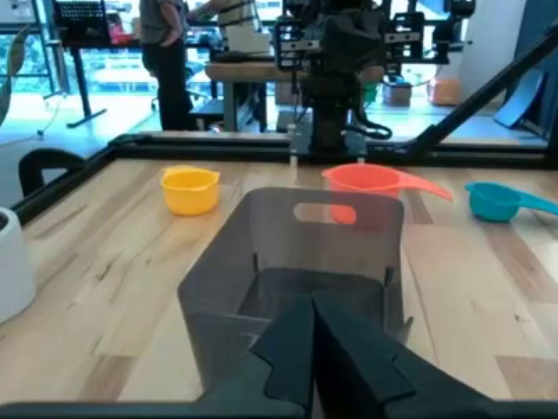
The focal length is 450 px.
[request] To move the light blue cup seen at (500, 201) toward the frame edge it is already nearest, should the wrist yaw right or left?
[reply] Left
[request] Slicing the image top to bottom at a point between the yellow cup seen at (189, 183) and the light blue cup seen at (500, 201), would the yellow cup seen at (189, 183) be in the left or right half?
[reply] Left
